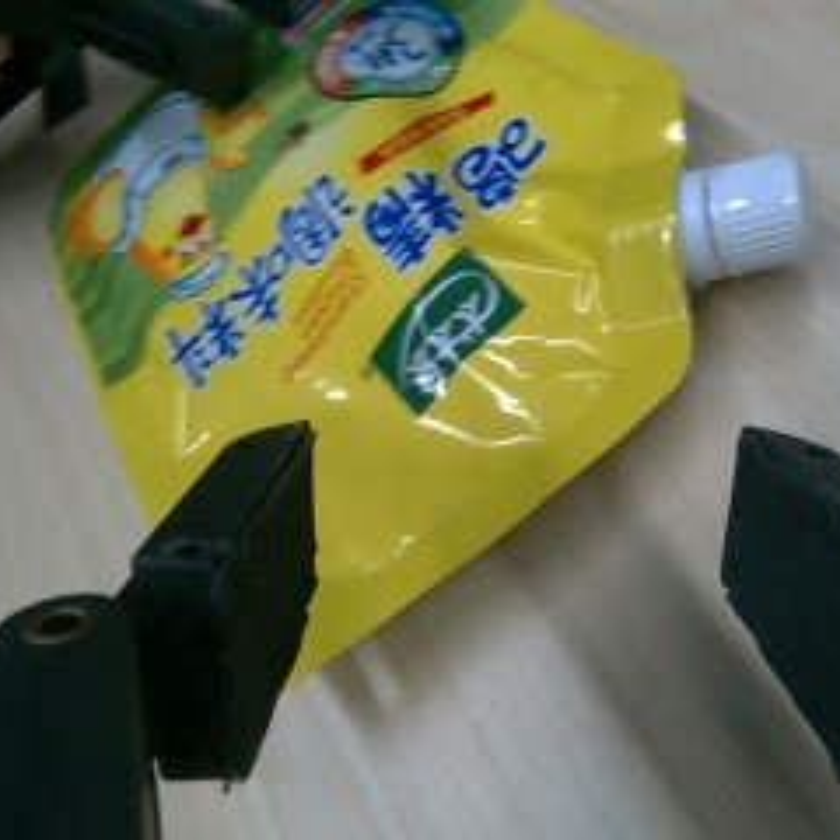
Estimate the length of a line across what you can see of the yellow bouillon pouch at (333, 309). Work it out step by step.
Actual span ~ 15.4 cm
Edge pixels: (125, 460), (666, 68)
Span in the image = sqrt((666 - 125)**2 + (460 - 68)**2) = 668 px
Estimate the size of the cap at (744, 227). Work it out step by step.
Actual span ~ 2.0 cm
Edge pixels: (732, 166), (754, 272)
Span in the image = sqrt((754 - 732)**2 + (272 - 166)**2) = 108 px
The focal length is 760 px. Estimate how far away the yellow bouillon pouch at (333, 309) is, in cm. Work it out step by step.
Depth = focal length * actual span / span in the image = 760 * 15.4 / 668 = 17.5 cm
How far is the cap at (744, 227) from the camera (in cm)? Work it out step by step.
Depth = focal length * actual span / span in the image = 760 * 2.0 / 108 = 14.1 cm
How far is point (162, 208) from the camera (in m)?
0.204
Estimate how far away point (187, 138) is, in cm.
21.0
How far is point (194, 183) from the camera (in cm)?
20.1
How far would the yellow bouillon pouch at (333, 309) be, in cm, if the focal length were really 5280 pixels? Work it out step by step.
Depth = focal length * actual span / span in the image = 5280 * 15.4 / 668 = 121.7 cm
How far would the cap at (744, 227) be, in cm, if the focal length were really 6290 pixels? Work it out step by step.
Depth = focal length * actual span / span in the image = 6290 * 2.0 / 108 = 116.5 cm
